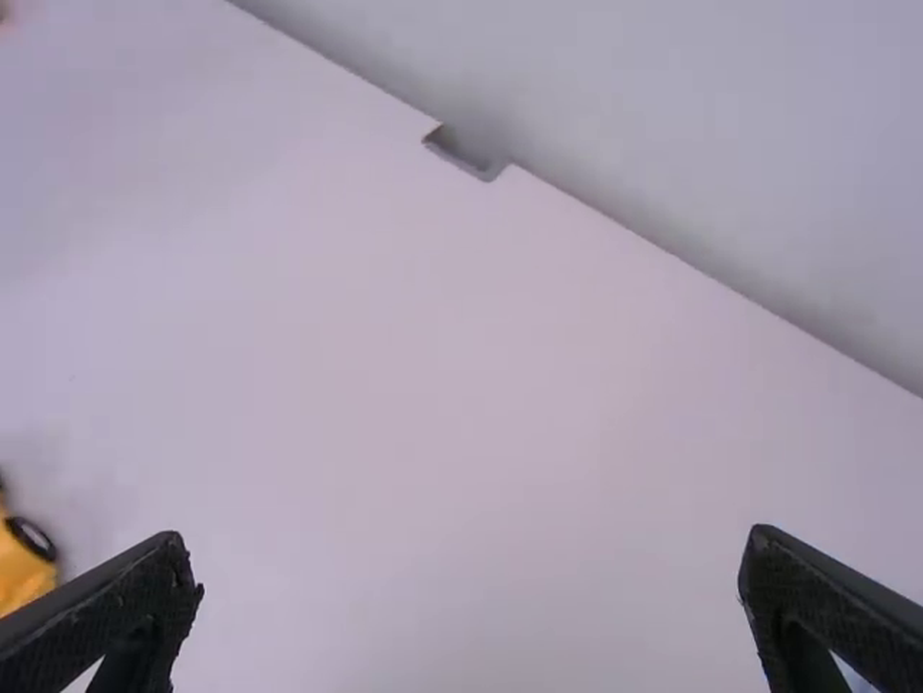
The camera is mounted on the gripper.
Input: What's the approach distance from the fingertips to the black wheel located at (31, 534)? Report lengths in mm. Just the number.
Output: 127
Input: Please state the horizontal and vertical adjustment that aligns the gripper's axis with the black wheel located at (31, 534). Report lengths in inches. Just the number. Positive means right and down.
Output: [-8.0, 4.6]
